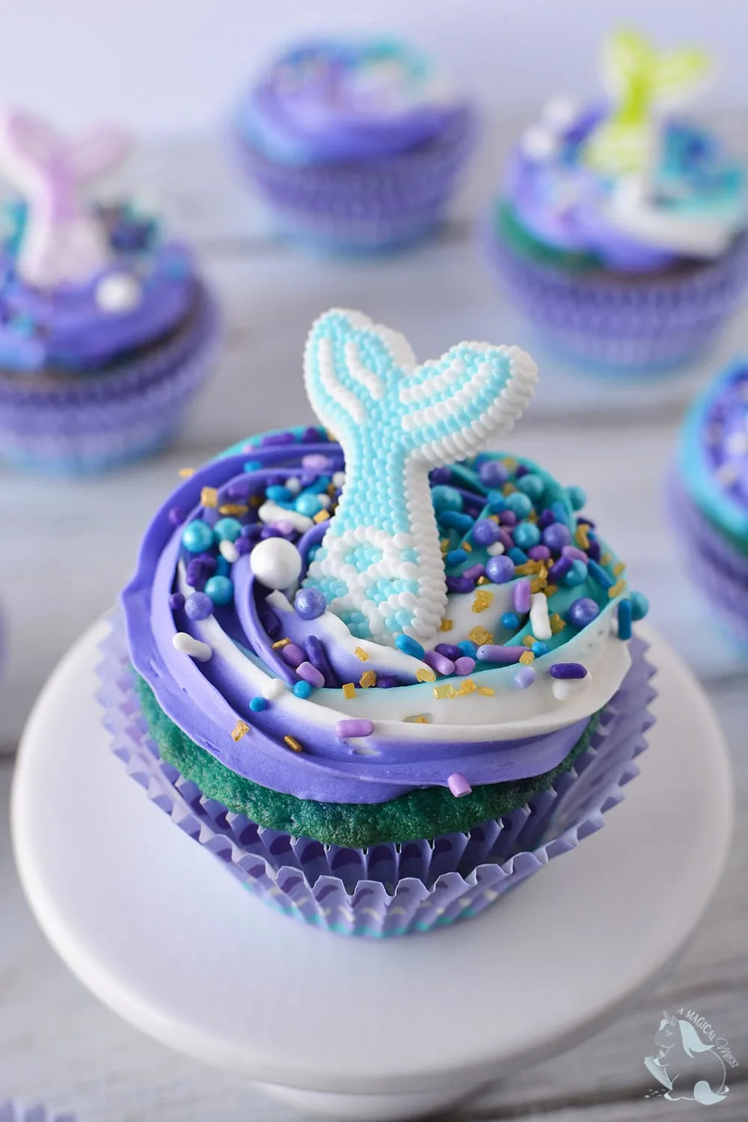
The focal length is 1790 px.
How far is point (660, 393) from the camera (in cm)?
44.2
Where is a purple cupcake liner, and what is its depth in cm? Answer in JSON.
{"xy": [389, 868], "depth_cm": 26.8}
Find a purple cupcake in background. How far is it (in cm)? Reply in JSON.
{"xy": [354, 145], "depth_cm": 45.3}
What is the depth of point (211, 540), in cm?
27.1
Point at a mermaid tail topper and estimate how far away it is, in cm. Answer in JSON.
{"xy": [398, 462], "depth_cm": 26.1}
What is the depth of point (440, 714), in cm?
25.1
